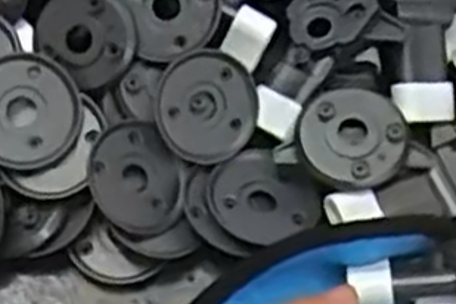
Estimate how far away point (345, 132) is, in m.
0.364
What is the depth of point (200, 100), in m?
0.380
